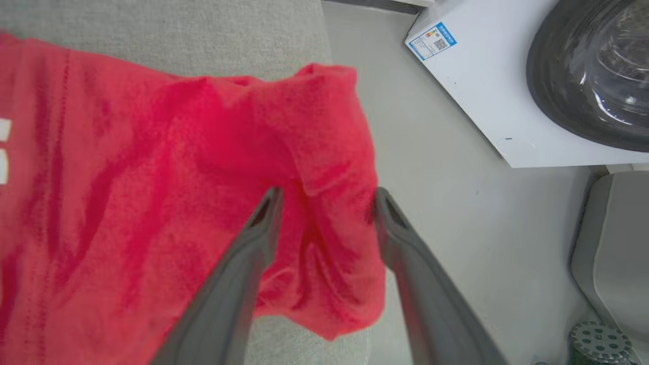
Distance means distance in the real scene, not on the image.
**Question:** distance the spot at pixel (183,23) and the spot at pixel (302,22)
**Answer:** 0.087 metres

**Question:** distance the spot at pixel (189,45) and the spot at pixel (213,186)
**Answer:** 0.094 metres

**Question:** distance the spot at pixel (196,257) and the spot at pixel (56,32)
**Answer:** 0.142 metres

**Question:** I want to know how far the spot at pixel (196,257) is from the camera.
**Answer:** 0.128 metres

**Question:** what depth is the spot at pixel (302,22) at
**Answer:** 0.194 metres

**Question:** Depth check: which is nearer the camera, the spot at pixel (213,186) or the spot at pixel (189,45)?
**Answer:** the spot at pixel (213,186)

